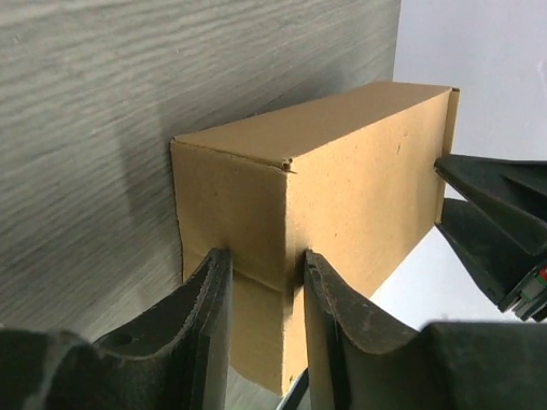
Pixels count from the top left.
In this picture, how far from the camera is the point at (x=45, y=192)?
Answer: 108 mm
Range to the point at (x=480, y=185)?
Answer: 241 mm
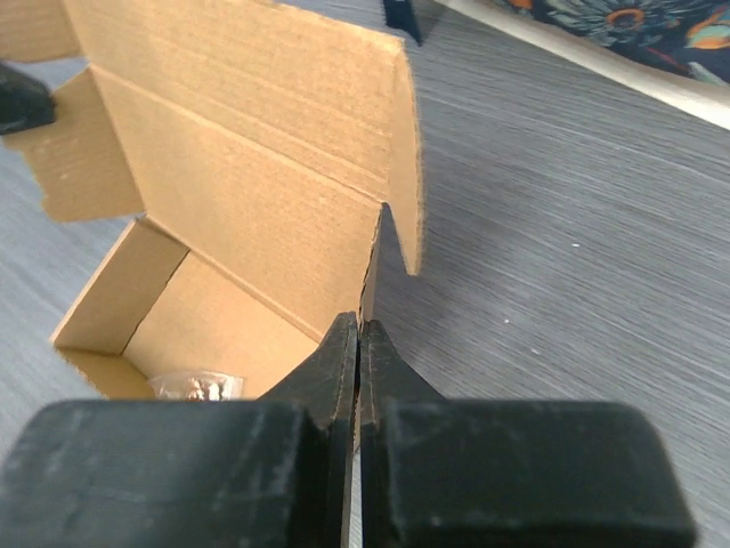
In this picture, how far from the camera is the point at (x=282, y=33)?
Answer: 125 mm
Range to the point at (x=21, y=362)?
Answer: 330 mm
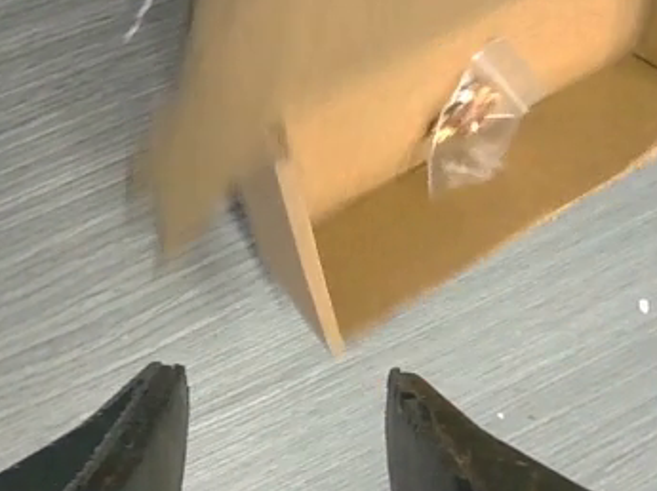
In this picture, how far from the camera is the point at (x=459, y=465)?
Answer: 92 mm
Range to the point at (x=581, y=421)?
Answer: 330 mm
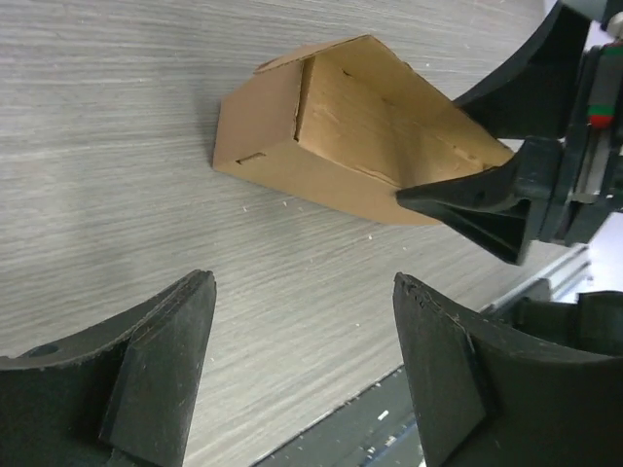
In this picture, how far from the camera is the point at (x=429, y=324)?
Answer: 107 mm
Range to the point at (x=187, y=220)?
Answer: 242 mm
